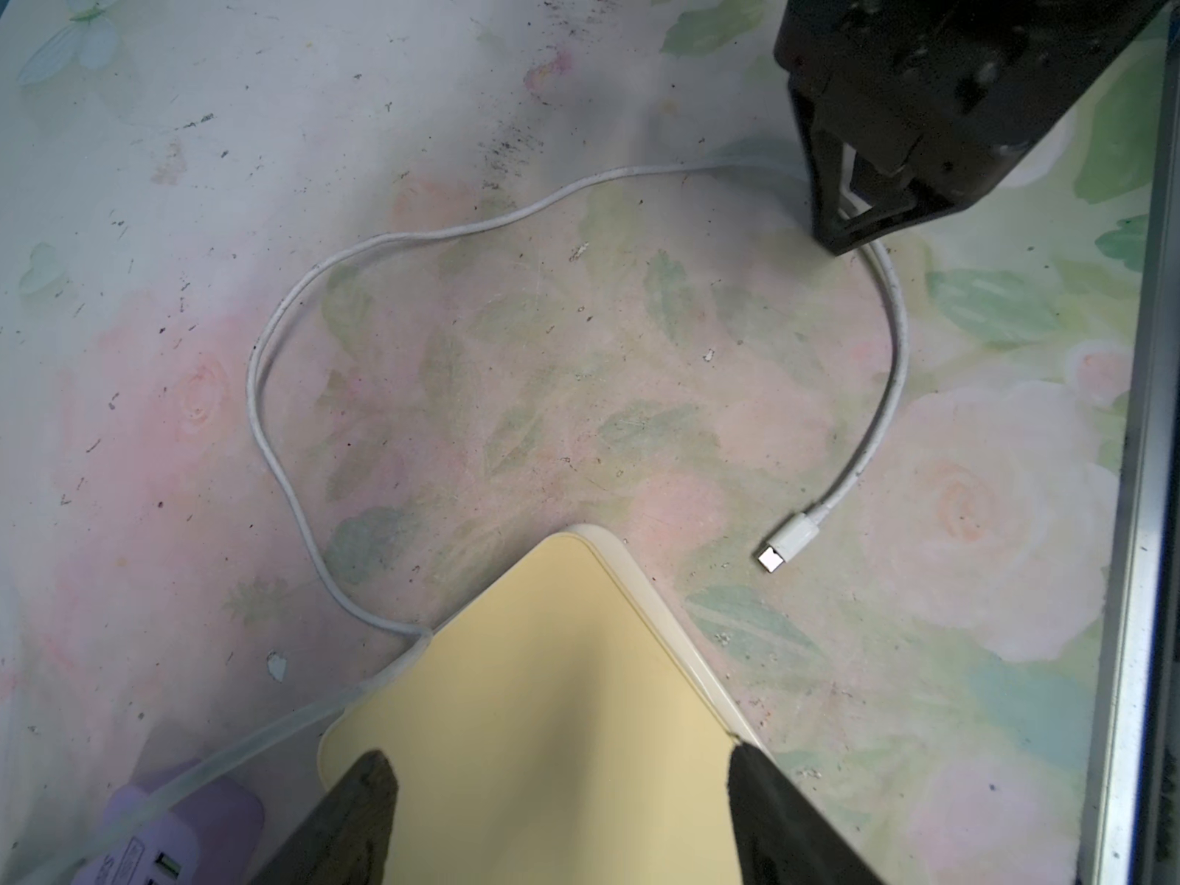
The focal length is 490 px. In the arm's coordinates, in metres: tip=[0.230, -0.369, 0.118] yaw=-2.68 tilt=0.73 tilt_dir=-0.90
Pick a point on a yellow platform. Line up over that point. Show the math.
Yellow platform: pixel (557, 729)
Going straight down, the gripper lands at: (598, 691)
Offset right in the image ≈ -0.013 m
Offset up in the image ≈ -0.011 m
Image right, in the arm's axes = (cos(yaw), sin(yaw)) = (cos(-2.68), sin(-2.68)) = (-0.895, -0.445)
Image up, in the arm's axes = (-sin(yaw), cos(yaw)) = (0.445, -0.895)
Move = offset right × image right + offset up × image up = -0.013 × (-0.895, -0.445) + (-0.011) × (0.445, -0.895) = (0.007, 0.016) m
Target = tip + move = (0.230, -0.369) + (0.007, 0.016) = (0.237, -0.353) m
Length of the move = √(0.007² + 0.016²) = 0.017 m
Lined up before moving (within 0.02 m)? 0.017 < 0.02, so yes
